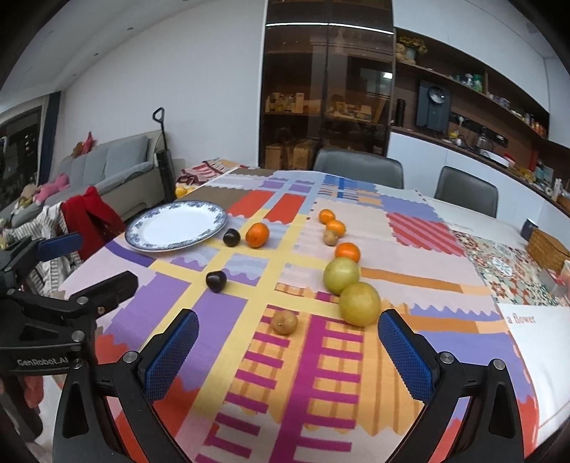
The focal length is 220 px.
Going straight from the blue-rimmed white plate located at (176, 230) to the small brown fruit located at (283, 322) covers 0.299 m.
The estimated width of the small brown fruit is 0.028 m.
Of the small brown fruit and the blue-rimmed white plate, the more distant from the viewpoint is the blue-rimmed white plate.
